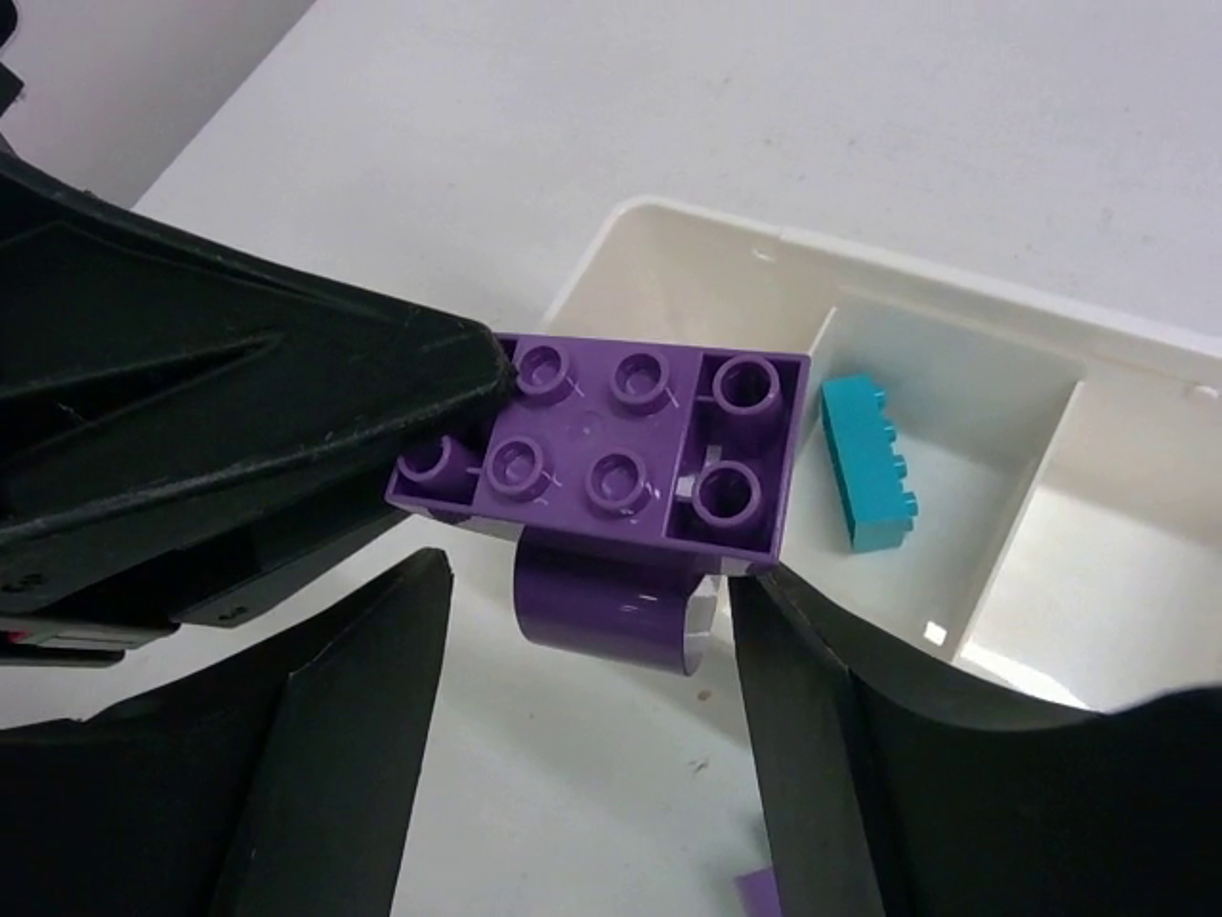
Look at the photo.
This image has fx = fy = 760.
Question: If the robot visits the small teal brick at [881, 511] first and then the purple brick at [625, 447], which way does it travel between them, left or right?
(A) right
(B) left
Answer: B

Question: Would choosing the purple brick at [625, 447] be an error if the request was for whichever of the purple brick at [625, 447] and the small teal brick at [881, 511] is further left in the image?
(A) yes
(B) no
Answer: B

